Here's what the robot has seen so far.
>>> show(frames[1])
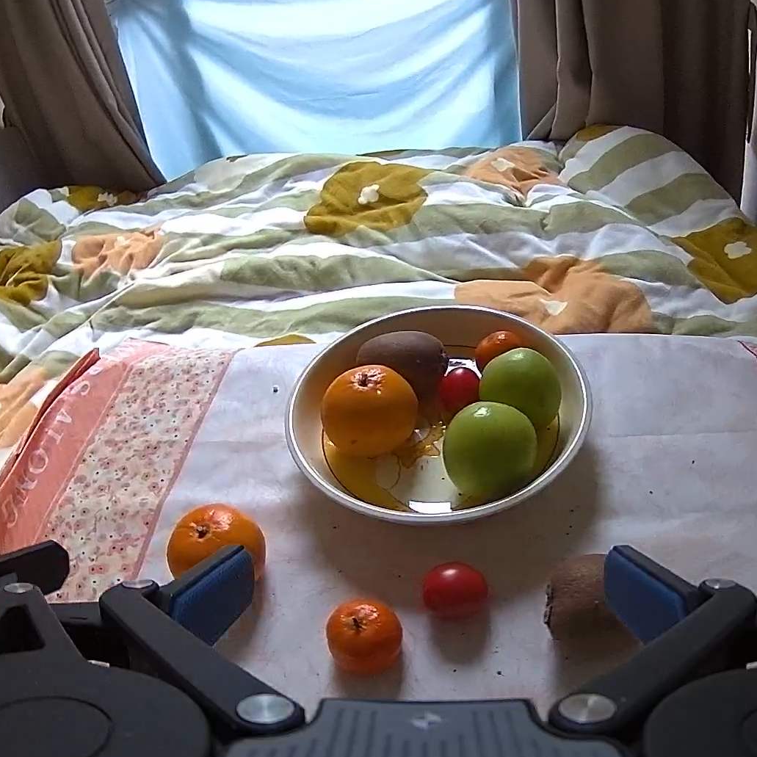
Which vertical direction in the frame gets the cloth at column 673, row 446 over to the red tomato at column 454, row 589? down
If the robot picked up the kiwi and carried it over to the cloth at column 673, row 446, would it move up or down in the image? up
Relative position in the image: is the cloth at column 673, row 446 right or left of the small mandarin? right
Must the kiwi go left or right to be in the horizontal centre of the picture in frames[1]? left
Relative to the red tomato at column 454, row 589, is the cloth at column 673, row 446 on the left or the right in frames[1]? right
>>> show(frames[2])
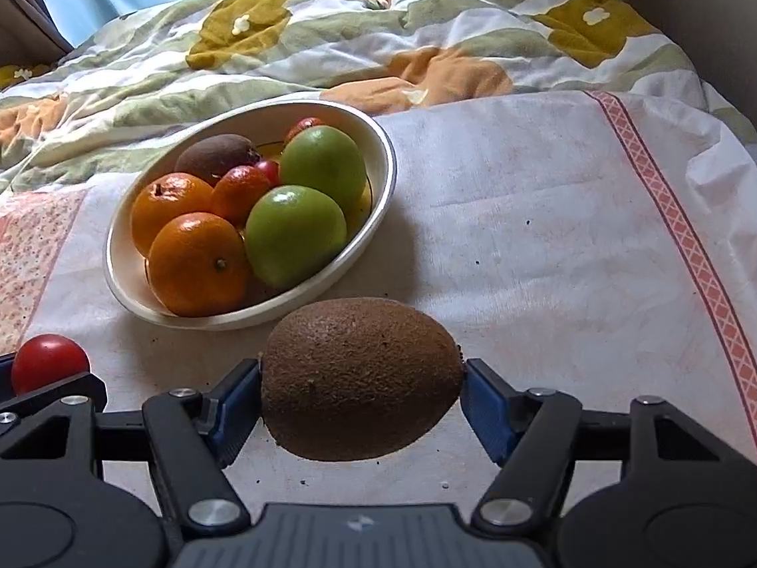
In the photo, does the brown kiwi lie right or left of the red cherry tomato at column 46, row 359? right
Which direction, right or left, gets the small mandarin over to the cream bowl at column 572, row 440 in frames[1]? right
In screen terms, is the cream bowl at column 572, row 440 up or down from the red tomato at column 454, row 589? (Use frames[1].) up
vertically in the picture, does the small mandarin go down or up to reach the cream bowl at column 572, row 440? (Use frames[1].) up
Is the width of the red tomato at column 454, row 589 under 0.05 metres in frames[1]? yes
